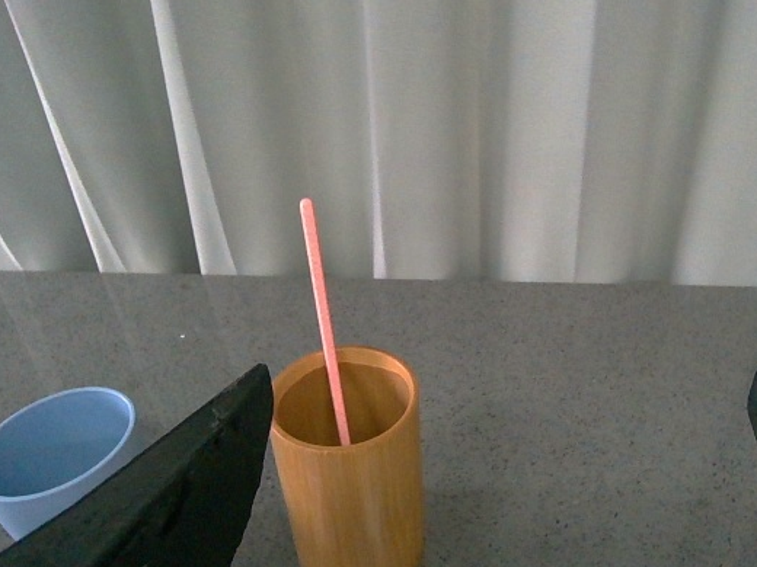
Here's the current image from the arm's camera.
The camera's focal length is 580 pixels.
the cup at x=353, y=497 L/R of the fingertips: left
the cup at x=353, y=497 observed depth: 0.292 meters
the cup at x=353, y=497 vertical displacement from gripper boresight, wrist camera: down by 0.185 meters
